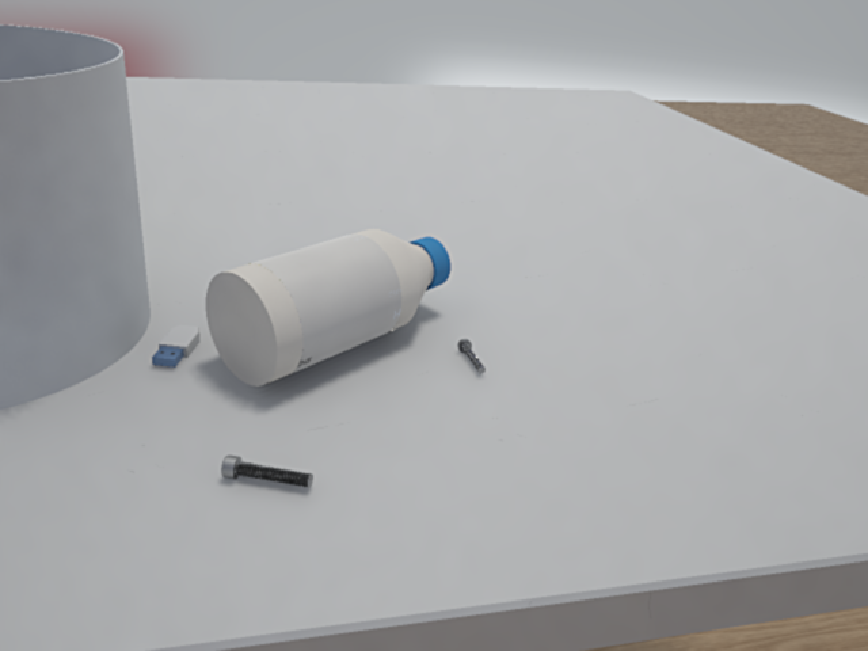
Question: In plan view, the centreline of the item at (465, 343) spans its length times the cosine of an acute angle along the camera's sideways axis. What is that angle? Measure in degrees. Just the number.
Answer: 72

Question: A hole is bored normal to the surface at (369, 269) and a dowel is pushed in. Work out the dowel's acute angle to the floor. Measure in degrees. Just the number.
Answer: 46

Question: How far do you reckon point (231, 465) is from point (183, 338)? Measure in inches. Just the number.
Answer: 4.5

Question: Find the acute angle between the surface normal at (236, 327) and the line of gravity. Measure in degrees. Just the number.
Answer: 90

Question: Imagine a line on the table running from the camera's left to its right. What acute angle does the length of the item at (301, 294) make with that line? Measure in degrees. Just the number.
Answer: 48

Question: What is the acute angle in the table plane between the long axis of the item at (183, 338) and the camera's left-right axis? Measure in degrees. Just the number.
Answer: 85

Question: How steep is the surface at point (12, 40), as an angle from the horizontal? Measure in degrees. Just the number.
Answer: 90

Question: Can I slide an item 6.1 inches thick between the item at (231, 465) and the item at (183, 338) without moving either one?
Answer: no

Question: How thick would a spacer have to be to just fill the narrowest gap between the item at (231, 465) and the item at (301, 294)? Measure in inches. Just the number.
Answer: 2.1

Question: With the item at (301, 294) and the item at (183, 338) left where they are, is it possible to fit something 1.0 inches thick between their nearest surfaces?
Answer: no

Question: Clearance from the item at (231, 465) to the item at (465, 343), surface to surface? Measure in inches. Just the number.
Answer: 4.7

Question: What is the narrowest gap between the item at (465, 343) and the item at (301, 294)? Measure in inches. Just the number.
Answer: 1.1

